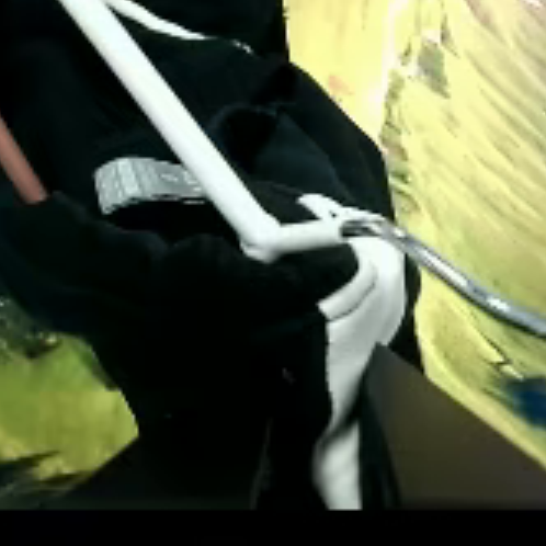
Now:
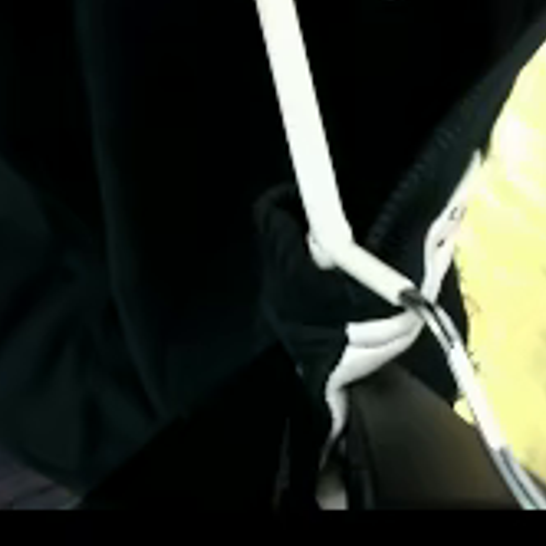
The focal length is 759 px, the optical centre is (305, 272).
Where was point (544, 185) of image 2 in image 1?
[478, 114]
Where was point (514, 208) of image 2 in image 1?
[451, 129]
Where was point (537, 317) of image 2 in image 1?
[459, 221]
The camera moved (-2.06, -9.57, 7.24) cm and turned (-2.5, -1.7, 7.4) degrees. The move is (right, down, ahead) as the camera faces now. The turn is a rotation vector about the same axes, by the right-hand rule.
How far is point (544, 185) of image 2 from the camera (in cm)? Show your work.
Match in image 1: (478, 114)
Lens distortion: small
With the camera's turn undone = (478, 114) rotated by (2.5, 1.7, -7.4) degrees = (479, 55)
Shift in y = 55 - 185 = -130 px
Pixels from centre = 55 - 272 = -217 px
Depth = (focal length * move down - pixels from centre * move ahead) / shift = (759 * (-9.57) - (-217) * 7.24) / (-130) = (-7263.63 - (-1571.08)) / (-130) = -5692.55 / (-130) = 43.8 cm
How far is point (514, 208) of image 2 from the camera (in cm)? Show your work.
Match in image 1: (451, 129)
Lens distortion: small
With the camera's turn undone = (451, 129) rotated by (2.5, 1.7, -7.4) degrees = (454, 74)
Shift in y = 74 - 208 = -134 px
Pixels from centre = 74 - 272 = -198 px
Depth = (focal length * move down - pixels from centre * move ahead) / shift = (759 * (-9.57) - (-198) * 7.24) / (-134) = (-7263.63 - (-1433.52)) / (-134) = -5830.11 / (-134) = 43.5 cm
